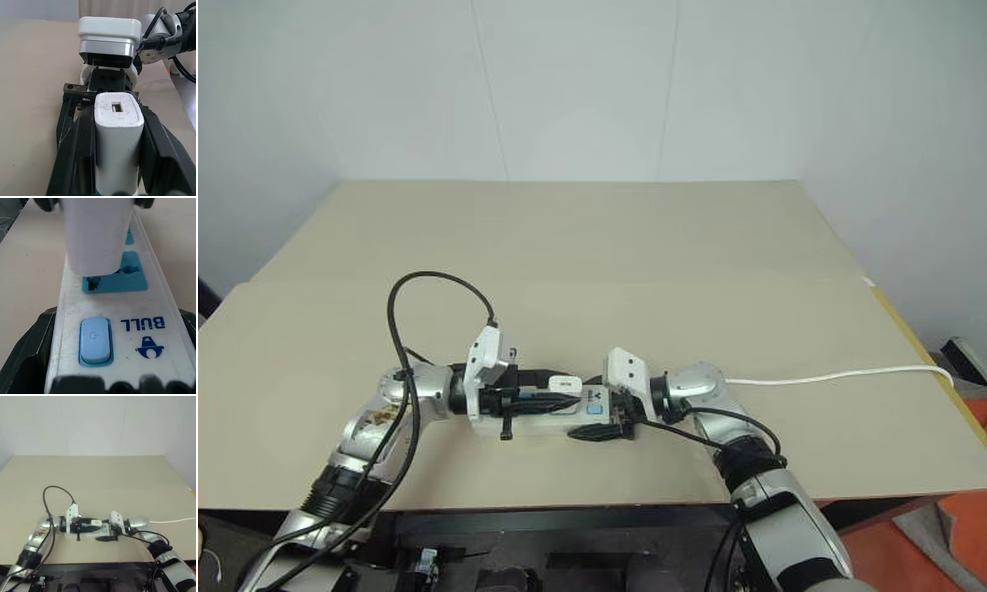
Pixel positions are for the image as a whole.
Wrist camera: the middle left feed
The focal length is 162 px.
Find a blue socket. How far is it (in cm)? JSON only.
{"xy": [129, 277], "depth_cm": 8.5}
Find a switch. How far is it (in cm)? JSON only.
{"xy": [94, 340], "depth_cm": 6.5}
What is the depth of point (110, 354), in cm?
6.3
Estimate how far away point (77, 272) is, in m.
0.08
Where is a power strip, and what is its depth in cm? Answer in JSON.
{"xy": [143, 316], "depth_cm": 7.2}
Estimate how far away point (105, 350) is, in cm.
6.2
